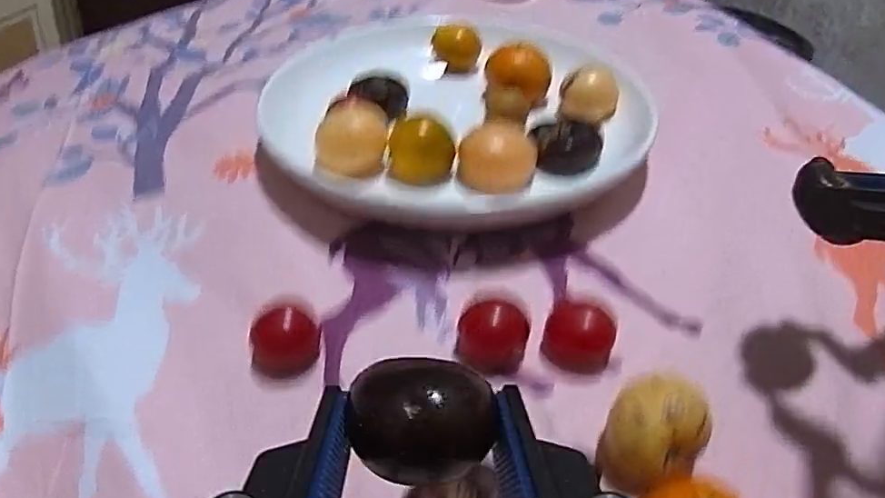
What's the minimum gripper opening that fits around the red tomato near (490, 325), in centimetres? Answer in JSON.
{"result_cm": 3.0}
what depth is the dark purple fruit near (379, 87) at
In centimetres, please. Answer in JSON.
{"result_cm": 35.5}
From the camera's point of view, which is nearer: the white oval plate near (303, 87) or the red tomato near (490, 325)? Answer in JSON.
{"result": "red tomato"}
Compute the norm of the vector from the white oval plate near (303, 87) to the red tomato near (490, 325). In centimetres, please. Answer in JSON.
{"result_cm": 23.9}
